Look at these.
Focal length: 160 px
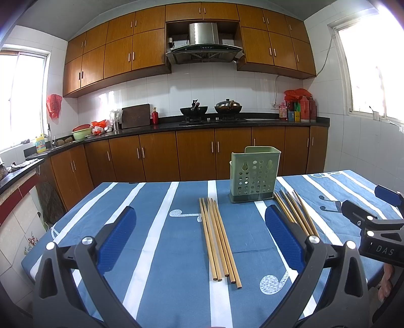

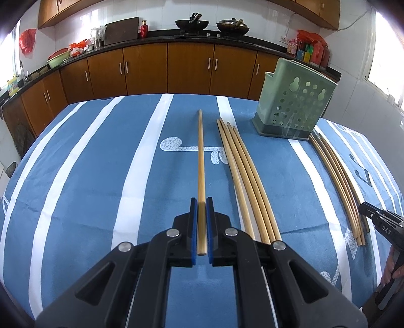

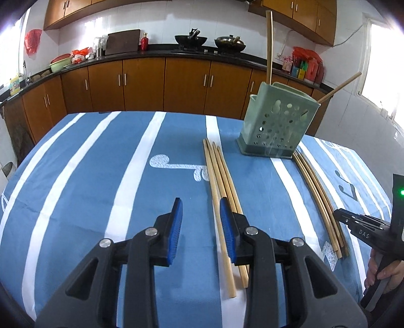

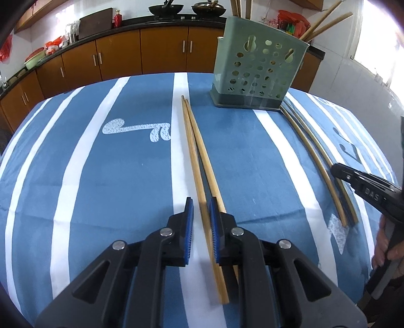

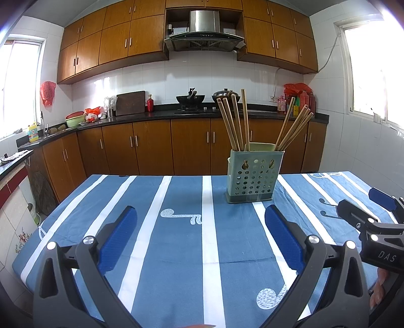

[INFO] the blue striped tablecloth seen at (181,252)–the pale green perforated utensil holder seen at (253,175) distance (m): 0.2
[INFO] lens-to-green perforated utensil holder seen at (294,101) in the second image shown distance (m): 0.2
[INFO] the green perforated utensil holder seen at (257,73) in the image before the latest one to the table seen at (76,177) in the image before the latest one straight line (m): 0.3
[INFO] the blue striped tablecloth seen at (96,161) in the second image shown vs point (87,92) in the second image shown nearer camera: blue striped tablecloth seen at (96,161) in the second image shown
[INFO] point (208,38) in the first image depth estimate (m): 1.4
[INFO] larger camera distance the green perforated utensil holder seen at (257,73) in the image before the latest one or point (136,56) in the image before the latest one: point (136,56) in the image before the latest one
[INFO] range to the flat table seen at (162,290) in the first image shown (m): 0.2
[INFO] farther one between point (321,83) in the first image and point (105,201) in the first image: point (321,83) in the first image
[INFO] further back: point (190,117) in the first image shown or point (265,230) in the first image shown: point (190,117) in the first image shown
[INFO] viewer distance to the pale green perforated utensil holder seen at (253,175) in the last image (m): 0.4
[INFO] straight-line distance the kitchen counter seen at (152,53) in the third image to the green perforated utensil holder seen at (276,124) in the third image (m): 1.2
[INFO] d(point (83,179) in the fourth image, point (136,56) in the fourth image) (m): 1.3
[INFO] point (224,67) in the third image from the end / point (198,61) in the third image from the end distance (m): 0.2
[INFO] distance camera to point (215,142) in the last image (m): 1.5
